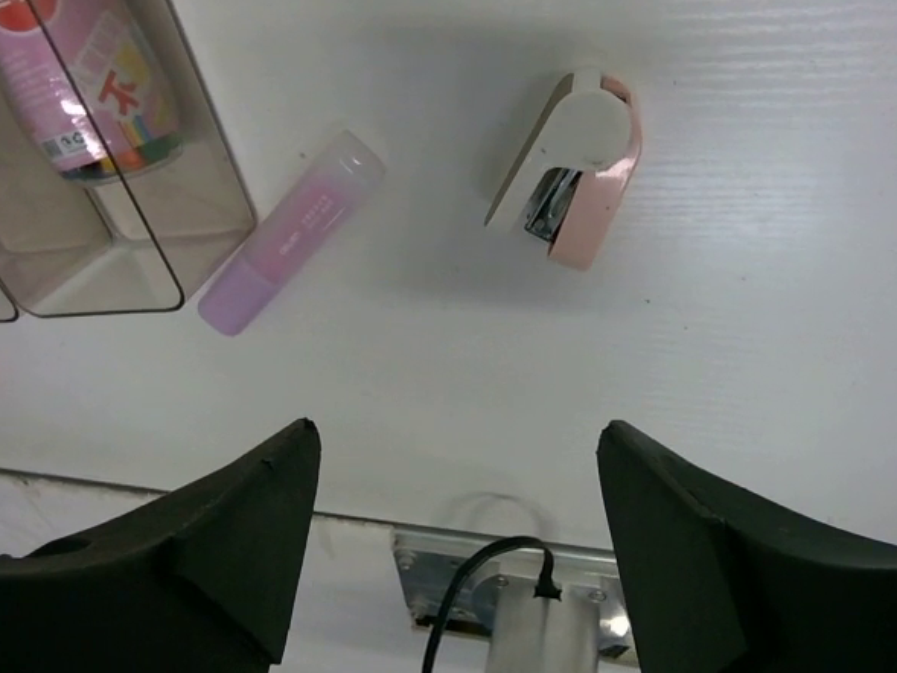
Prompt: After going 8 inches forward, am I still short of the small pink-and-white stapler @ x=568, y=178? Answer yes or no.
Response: no

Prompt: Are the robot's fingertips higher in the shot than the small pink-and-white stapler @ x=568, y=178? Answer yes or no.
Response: no

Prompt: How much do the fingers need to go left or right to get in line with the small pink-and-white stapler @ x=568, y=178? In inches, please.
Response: 1.4 inches right

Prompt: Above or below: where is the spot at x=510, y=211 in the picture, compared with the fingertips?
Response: above

